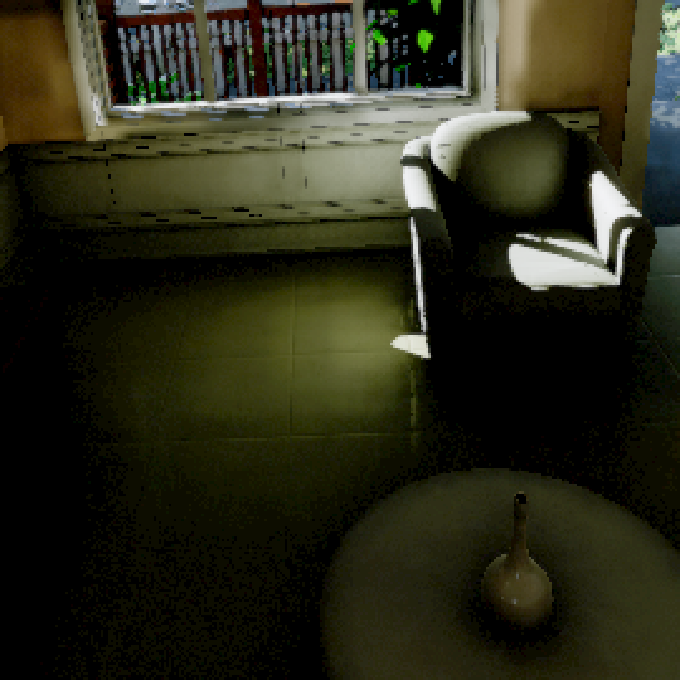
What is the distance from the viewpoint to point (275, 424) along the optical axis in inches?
123

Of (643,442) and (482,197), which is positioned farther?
(482,197)

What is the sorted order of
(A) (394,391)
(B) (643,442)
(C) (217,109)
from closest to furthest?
(B) (643,442)
(A) (394,391)
(C) (217,109)

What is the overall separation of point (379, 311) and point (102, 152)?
1.56 metres

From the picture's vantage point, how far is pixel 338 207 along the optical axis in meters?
4.04

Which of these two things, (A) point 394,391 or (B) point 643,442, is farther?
(A) point 394,391

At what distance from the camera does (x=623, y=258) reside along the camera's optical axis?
2919 millimetres

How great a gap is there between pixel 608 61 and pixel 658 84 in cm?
468

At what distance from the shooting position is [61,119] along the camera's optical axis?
147 inches

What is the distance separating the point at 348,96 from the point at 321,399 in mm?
1484

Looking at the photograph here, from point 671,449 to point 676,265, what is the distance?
4.36ft

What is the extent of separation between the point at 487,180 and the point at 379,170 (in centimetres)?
81

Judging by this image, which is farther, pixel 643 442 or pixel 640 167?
pixel 640 167

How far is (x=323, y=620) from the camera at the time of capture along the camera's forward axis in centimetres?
201

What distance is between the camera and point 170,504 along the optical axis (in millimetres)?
2811

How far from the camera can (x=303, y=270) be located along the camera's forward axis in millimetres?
4063

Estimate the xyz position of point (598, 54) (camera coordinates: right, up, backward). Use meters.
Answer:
(1.21, 1.35, -3.65)

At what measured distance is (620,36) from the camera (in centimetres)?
361

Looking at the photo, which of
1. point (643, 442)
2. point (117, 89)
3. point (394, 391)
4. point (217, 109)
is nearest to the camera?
point (643, 442)

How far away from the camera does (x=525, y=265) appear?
305 cm

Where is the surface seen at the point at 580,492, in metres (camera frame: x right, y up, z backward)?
(0.63, -0.37, -2.30)

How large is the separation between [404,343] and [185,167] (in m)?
1.40

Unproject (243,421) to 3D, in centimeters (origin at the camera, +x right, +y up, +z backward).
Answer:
(-37, -28, -314)
